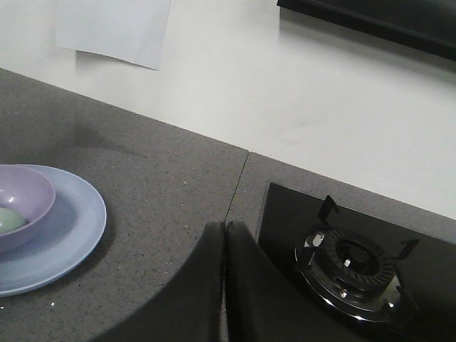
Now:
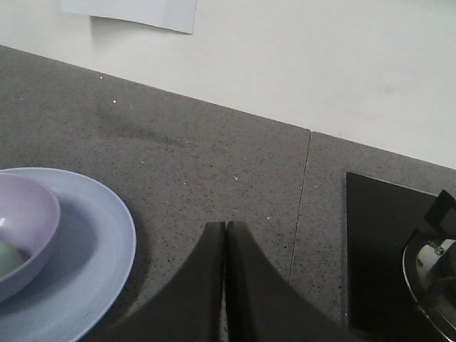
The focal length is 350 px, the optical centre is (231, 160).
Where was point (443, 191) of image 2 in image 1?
[328, 196]
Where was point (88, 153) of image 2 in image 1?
[71, 158]
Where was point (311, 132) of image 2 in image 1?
[249, 152]
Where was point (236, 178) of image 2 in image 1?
[185, 182]
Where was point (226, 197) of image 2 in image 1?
[176, 195]
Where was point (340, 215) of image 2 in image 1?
[259, 212]
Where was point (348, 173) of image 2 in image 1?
[271, 183]
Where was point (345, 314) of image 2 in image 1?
hidden
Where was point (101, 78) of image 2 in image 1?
[82, 99]
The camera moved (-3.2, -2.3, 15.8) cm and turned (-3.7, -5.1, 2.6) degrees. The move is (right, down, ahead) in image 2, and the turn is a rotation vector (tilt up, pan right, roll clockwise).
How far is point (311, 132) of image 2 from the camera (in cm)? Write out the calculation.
Same point in image 1: (249, 152)
Lens distortion: small
Without the rotation = (249, 152) rotated by (3.7, 5.1, -2.6) degrees = (280, 128)
Shift in x = 280 - 311 = -31 px
Pixels from centre = 280 - 231 = 49 px
Depth = (focal length * move right - pixels from centre * move ahead) / shift = (350 * (-3.2) - 49 * 15.8) / (-31) = (-1120 - 774.2) / (-31) = -1894.2 / (-31) = 61.1 cm
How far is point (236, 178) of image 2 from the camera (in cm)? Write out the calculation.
Same point in image 1: (185, 182)
Lens distortion: small
Without the rotation = (185, 182) rotated by (3.7, 5.1, -2.6) degrees = (217, 161)
Shift in x = 217 - 236 = -19 px
Pixels from centre = 217 - 231 = -14 px
Depth = (focal length * move right - pixels from centre * move ahead) / shift = (350 * (-3.2) - (-14) * 15.8) / (-19) = (-1120 - (-221.2)) / (-19) = -898.8 / (-19) = 47.3 cm
